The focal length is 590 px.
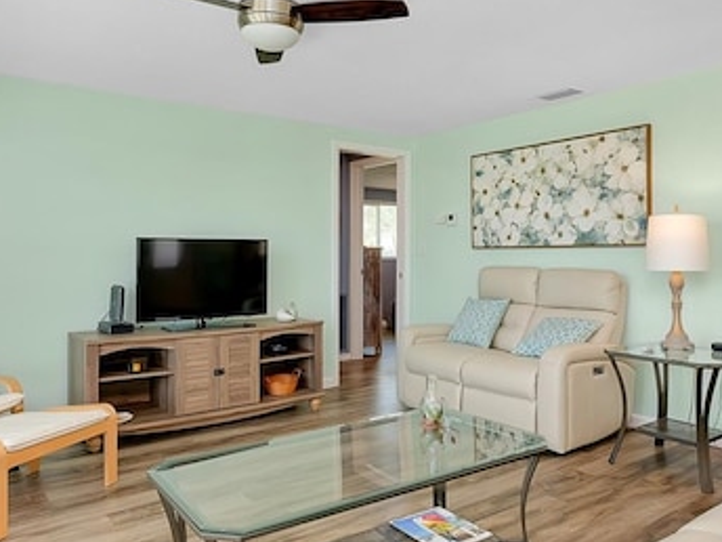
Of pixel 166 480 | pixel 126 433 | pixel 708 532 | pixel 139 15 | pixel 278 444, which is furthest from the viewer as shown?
pixel 126 433

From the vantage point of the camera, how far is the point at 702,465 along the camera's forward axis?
2911mm

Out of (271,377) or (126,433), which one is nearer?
(126,433)

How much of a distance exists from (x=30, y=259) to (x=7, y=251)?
139 mm

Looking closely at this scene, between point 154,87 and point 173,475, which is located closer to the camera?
point 173,475

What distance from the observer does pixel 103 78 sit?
3707 mm

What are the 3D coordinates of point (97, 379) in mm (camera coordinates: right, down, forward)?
(-1611, 656, 3607)

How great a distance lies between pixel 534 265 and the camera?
4.63 metres

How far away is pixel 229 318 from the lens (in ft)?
14.6

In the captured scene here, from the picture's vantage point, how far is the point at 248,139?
15.4ft

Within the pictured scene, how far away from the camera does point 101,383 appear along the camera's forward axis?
383 centimetres

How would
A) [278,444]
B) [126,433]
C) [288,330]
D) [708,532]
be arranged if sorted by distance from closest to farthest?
[708,532] → [278,444] → [126,433] → [288,330]

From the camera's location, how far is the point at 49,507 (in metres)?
2.74

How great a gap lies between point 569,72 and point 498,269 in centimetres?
160

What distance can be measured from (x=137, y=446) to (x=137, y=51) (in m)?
2.32

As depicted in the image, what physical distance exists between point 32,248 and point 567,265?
3726 mm

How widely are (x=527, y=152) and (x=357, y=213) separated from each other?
2.50 metres

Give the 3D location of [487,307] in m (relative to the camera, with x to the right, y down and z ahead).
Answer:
(0.95, 0.27, 4.40)

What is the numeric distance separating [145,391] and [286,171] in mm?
2040

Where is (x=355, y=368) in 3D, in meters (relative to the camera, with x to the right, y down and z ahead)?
(-0.06, 0.99, 6.05)

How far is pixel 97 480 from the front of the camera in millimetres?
3061

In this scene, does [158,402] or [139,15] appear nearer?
[139,15]

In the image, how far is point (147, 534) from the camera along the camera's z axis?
2479mm
